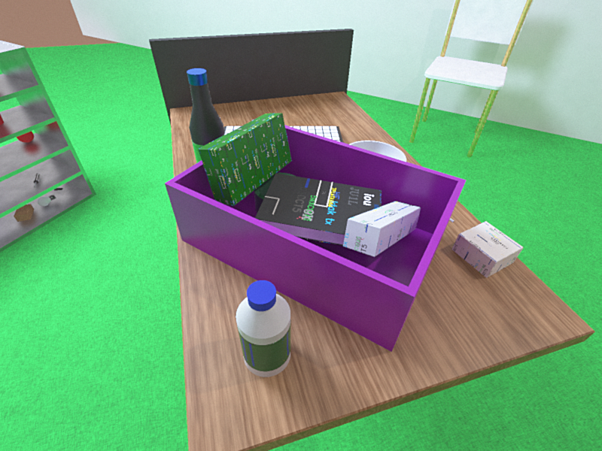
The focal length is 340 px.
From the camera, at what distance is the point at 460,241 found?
0.556 meters

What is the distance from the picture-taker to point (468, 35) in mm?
2140

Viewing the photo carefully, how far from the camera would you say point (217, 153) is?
47.7 cm

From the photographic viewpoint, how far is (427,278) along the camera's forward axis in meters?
0.531

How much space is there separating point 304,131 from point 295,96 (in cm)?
49.2

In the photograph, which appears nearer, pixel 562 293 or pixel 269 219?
pixel 269 219

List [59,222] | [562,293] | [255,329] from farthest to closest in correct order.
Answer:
1. [59,222]
2. [562,293]
3. [255,329]

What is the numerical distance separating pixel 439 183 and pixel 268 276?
308 mm

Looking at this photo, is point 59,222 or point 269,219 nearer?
point 269,219

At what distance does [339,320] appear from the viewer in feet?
1.520

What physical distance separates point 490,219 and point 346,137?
123.4 centimetres

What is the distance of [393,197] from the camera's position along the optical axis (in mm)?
603

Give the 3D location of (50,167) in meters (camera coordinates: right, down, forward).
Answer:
(-1.280, -0.298, 1.726)

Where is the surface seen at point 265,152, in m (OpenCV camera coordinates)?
(-0.060, -0.123, 0.570)

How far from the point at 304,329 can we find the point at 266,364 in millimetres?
85

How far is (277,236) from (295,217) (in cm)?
9.7

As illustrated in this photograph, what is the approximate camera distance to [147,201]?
178.8cm

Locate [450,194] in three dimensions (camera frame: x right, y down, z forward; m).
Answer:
(0.240, -0.050, 0.541)

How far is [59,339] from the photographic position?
1201mm

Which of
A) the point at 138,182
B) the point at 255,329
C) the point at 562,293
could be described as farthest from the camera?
the point at 138,182

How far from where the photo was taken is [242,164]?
52.5 centimetres

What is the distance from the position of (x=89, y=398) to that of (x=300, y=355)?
3.233ft
